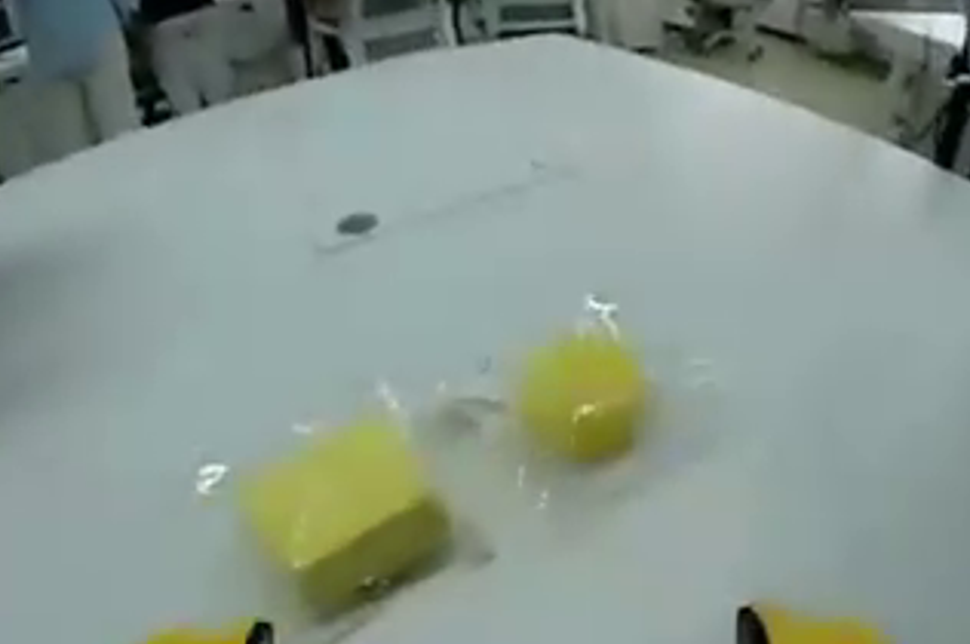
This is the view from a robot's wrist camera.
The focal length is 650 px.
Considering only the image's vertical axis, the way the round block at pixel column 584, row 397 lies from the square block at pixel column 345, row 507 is up.
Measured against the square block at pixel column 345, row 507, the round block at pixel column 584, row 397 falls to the right in the image.
